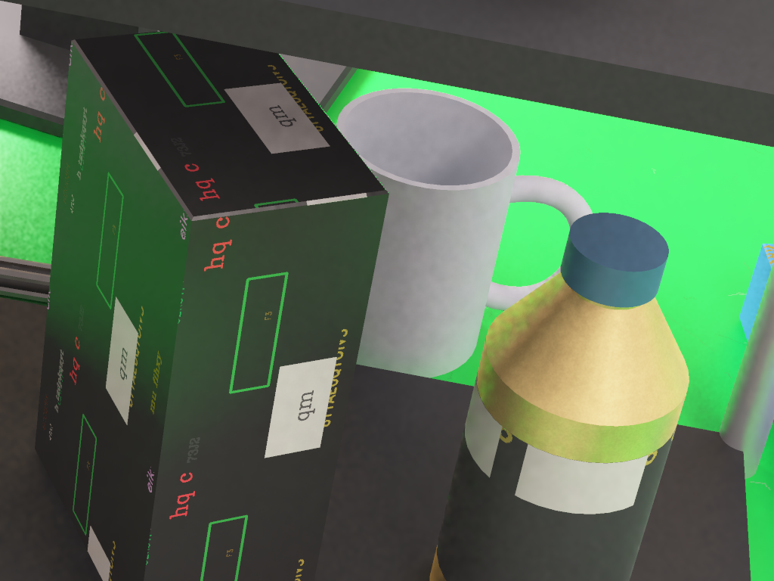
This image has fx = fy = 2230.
**Question:** What distance is the box at pixel [201, 309] from the camera at?
**Answer:** About 621mm

**Question:** Any idea how far the box at pixel [201, 309] is from the bottle at pixel [568, 419]?
**Answer:** About 116mm

**Question:** What's the extra depth of the mug at pixel [439, 223] beyond the bottle at pixel [568, 419]?
**Answer:** About 148mm

**Question:** I need to know which of the spot at [708, 60] and the spot at [292, 555] is farther from the camera.
**Answer:** The spot at [292, 555]

**Question:** is the spot at [500, 110] nearer to camera compared to the spot at [377, 184]
Return a boolean.
**Answer:** False

**Question:** Farther one, the spot at [608, 76] or the spot at [311, 209]?
**Answer:** The spot at [311, 209]

**Question:** How far is the spot at [521, 328] from where the picture was taken?
**Answer:** About 668mm

**Question:** How distant is the mug at pixel [439, 223] from the spot at [708, 60]?
**Answer:** About 309mm

